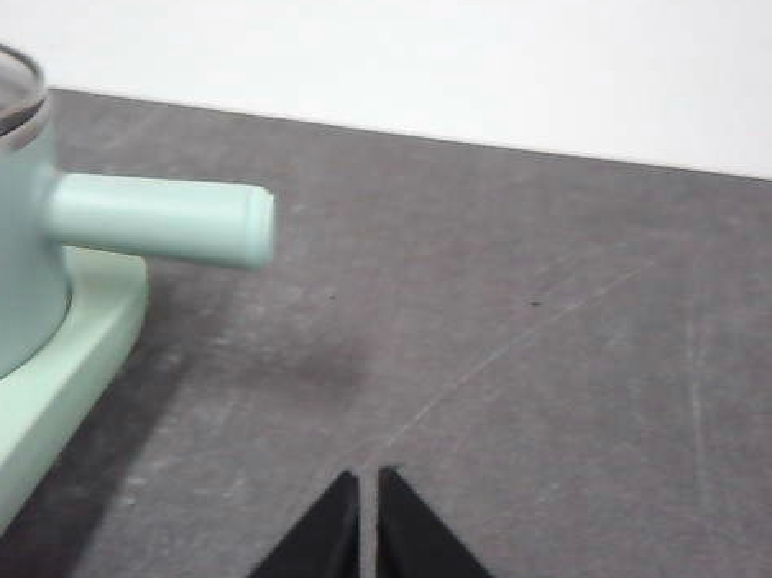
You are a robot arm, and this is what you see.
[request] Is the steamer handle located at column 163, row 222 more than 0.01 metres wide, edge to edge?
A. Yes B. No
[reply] A.
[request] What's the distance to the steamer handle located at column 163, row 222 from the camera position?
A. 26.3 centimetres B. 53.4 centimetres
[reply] A.
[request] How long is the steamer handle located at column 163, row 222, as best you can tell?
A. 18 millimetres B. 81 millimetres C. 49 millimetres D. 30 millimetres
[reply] B.
